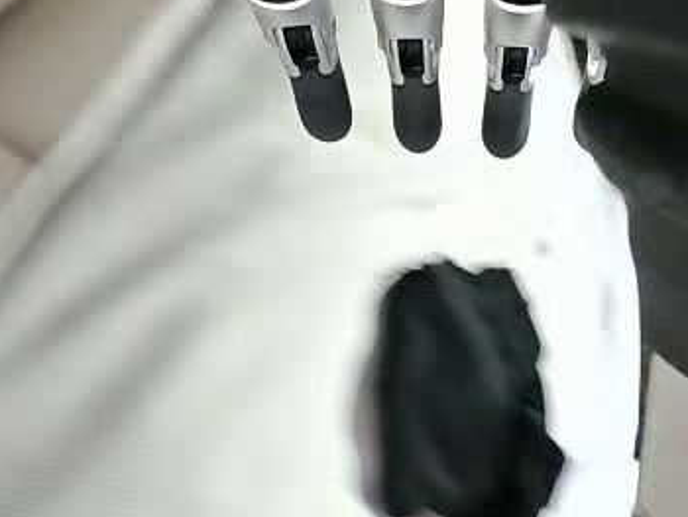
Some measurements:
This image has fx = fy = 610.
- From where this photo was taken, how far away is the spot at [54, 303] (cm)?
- Depth: 41.5 cm.
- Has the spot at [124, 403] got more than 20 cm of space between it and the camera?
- yes
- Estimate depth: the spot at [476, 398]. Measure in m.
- Somewhere near 0.427 m.
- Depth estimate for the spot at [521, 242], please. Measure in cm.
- Roughly 66.8 cm.
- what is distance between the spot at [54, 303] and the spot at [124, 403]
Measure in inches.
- I'd say 3.3 in.
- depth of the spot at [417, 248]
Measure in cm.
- Looks like 49.1 cm.
